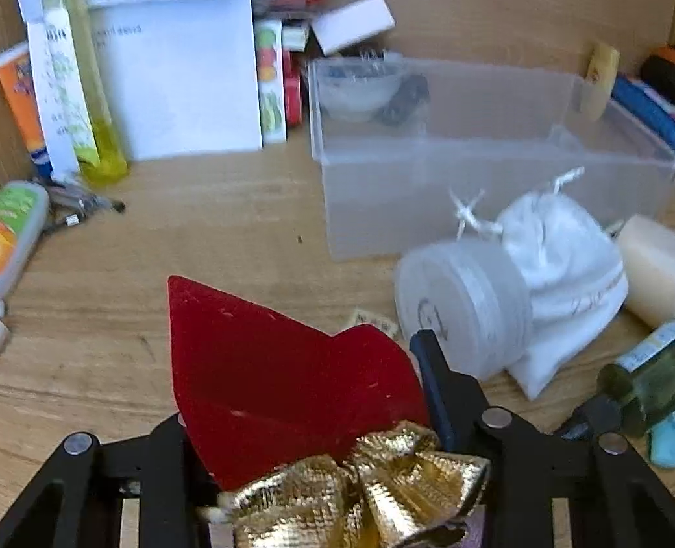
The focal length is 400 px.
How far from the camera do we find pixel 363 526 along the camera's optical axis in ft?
0.20

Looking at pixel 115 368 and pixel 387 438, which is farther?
pixel 115 368

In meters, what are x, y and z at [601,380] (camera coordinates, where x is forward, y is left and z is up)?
(0.154, -0.124, -0.053)

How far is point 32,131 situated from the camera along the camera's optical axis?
10.53 inches

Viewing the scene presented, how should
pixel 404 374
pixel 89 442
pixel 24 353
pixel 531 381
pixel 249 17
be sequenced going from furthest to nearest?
pixel 249 17
pixel 24 353
pixel 531 381
pixel 404 374
pixel 89 442

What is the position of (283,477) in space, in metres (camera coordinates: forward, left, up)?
(0.065, 0.010, -0.037)

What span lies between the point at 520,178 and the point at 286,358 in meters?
0.17

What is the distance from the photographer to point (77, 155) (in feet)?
0.90

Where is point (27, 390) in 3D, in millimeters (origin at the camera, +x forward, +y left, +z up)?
(165, 172, -69)

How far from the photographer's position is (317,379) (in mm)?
94

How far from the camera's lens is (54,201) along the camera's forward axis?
0.27 meters

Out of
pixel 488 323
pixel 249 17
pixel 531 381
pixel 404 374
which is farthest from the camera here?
pixel 249 17

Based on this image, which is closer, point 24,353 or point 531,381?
point 531,381

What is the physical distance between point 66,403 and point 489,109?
1.285 ft

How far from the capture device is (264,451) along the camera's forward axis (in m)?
0.07

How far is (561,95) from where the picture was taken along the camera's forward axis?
1.023ft

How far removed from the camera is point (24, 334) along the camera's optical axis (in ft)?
0.62

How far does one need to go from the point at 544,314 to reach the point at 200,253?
0.20 metres

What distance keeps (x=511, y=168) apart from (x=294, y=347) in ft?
0.52

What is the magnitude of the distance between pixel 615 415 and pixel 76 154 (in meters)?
0.40

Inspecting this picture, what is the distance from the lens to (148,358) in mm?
188

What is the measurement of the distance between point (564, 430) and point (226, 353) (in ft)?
0.48

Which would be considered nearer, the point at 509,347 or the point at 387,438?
the point at 387,438
